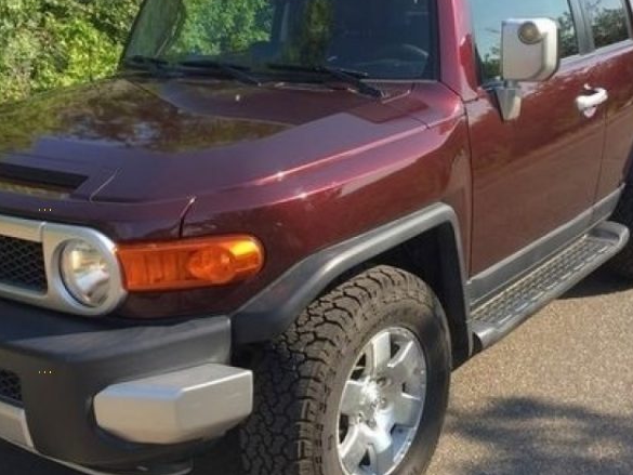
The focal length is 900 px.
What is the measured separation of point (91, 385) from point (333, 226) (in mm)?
849

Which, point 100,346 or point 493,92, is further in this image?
point 493,92

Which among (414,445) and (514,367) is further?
(514,367)

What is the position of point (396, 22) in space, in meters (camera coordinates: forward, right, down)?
(3.46, 0.31, -0.84)

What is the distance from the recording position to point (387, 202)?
116 inches

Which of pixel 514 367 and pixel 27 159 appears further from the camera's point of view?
pixel 514 367

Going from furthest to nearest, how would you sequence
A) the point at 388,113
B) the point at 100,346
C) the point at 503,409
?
the point at 503,409 → the point at 388,113 → the point at 100,346

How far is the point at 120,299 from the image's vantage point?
2544 mm

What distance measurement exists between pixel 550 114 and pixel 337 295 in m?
1.56

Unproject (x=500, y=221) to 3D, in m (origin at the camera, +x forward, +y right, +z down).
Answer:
(3.62, 0.75, -0.07)

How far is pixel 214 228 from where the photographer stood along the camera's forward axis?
2.53 meters

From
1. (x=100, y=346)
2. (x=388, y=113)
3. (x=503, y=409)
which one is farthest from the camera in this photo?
(x=503, y=409)

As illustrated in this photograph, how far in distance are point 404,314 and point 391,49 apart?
1.10 m

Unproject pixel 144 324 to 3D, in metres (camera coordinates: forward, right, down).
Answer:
(2.56, -0.49, 0.24)

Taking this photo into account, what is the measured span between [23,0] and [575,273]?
6.60 metres

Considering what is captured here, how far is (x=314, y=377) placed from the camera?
2656 mm

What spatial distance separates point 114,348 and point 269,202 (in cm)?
59

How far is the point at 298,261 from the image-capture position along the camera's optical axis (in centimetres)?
268

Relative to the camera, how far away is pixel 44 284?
2.65 meters

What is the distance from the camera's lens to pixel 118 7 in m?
11.8

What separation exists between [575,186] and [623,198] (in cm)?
81

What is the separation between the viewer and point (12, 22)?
8.72 m

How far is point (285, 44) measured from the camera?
11.9 feet
